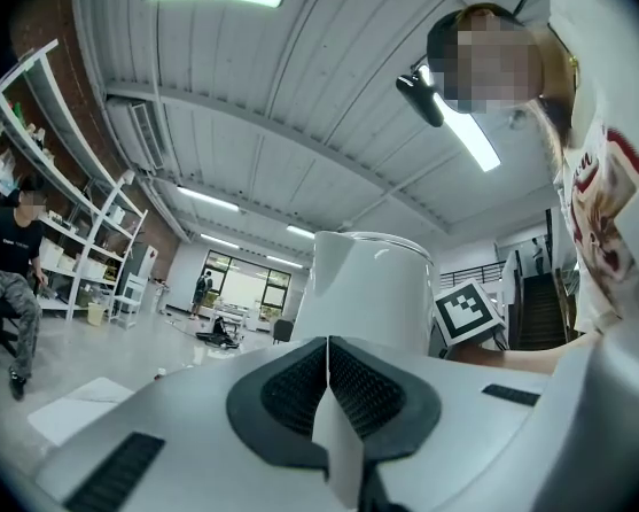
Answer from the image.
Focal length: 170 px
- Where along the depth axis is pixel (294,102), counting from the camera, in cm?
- 143.2 cm
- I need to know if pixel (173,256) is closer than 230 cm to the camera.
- No
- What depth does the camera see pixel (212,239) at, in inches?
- 192.1 in
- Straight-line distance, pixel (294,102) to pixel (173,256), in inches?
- 234.9 in
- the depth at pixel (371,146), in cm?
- 178.8 cm
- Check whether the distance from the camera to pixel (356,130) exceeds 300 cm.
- No
